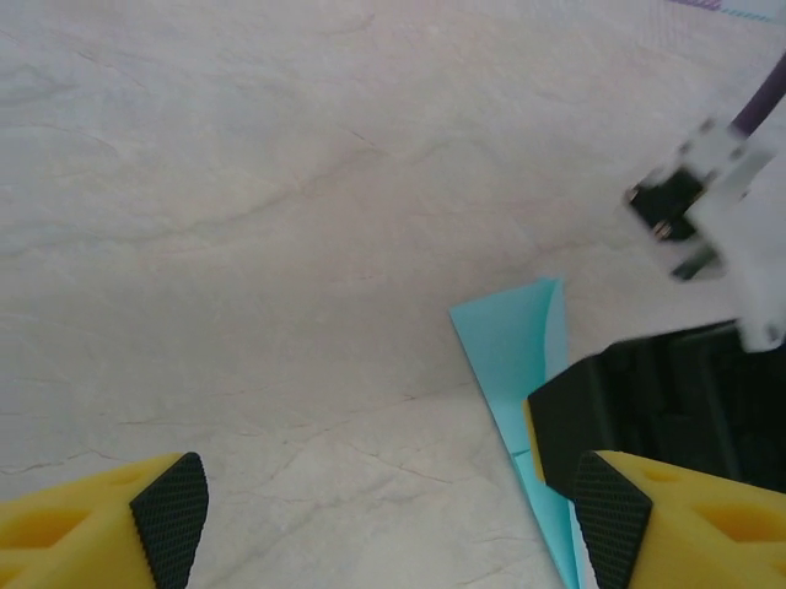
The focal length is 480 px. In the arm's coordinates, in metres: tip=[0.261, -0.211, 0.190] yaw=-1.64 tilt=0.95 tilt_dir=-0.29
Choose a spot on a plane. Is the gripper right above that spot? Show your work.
Plane: at (510, 349)
Where the gripper would land: (290, 516)
Offset right in the picture ~ 0.132 m
Offset up in the picture ~ 0.099 m
Picture right, in the arm's axes = (cos(yaw), sin(yaw)) = (cos(-1.64), sin(-1.64)) = (-0.069, -0.998)
Picture up, in the arm's axes = (-sin(yaw), cos(yaw)) = (0.998, -0.069)
Move = offset right * picture right + offset up * picture up = 0.132 * (-0.069, -0.998) + 0.099 * (0.998, -0.069) = (0.090, -0.139) m
Goal = tip + move = (0.261, -0.211) + (0.090, -0.139) = (0.351, -0.350) m
Length of the move = sqrt(0.090**2 + (-0.139)**2) = 0.166 m
Lined up (within 0.02 m)? 0.166 >= 0.02, so no
